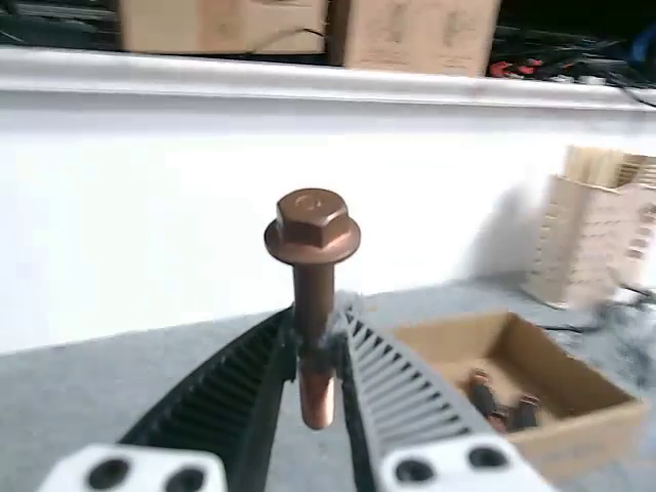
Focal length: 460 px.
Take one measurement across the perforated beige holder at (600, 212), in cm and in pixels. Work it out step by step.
Physical span ≈ 22.9 cm
Edges: (575, 308), (616, 151)
Span in the image = sqrt((616 - 575)^2 + (308 - 151)^2) = 162 px
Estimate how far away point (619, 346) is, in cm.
53.0
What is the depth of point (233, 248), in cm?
52.6
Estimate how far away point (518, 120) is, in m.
0.630
